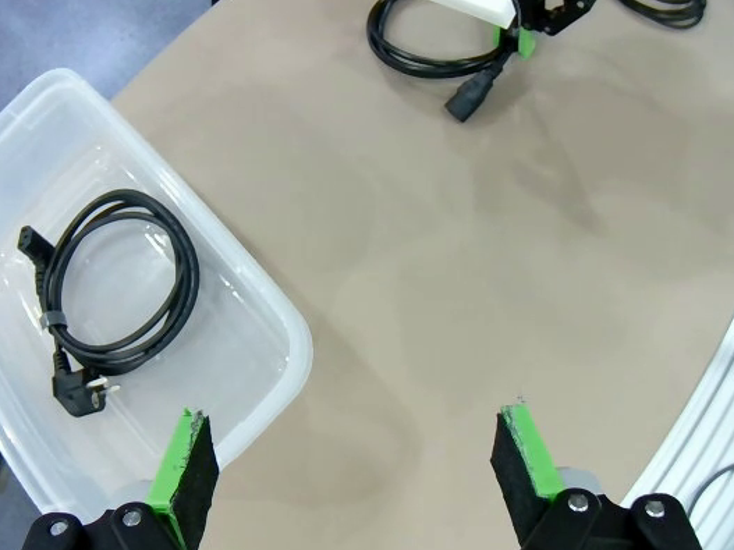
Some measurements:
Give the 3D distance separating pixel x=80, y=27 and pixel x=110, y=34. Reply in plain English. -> roughly 19.6 cm
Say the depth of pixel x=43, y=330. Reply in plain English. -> I'd say 39.0 cm.
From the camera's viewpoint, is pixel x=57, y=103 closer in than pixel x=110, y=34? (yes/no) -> yes
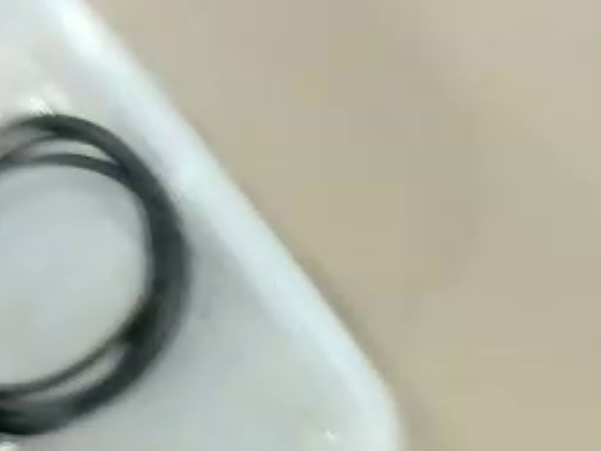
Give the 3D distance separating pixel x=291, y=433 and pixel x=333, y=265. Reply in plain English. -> roughly 8.1 cm
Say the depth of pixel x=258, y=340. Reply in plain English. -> I'd say 39.0 cm.
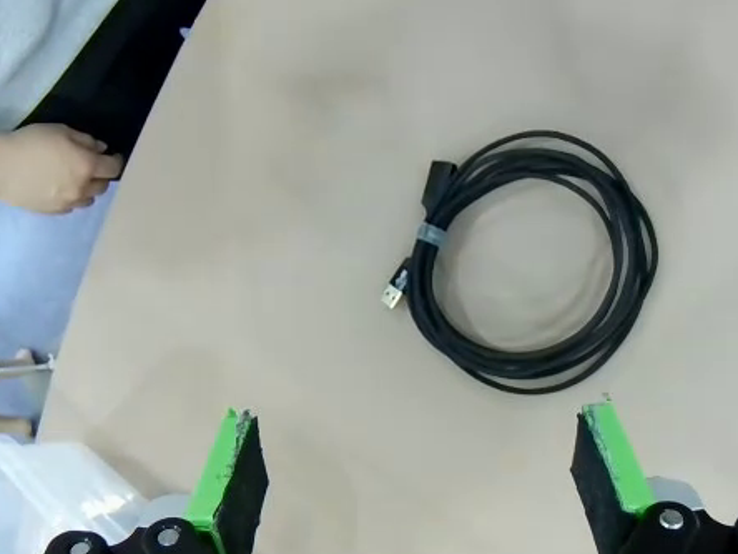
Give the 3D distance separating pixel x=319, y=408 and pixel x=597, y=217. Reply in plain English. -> roughly 22.8 cm
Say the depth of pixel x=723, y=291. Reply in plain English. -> I'd say 33.3 cm.
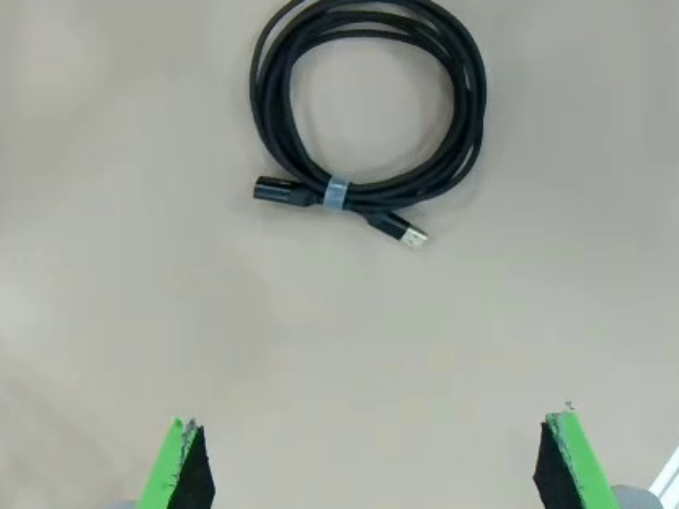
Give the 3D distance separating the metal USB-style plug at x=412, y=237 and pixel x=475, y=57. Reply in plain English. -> roughly 11.3 cm
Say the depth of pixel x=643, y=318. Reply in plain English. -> I'd say 34.9 cm.
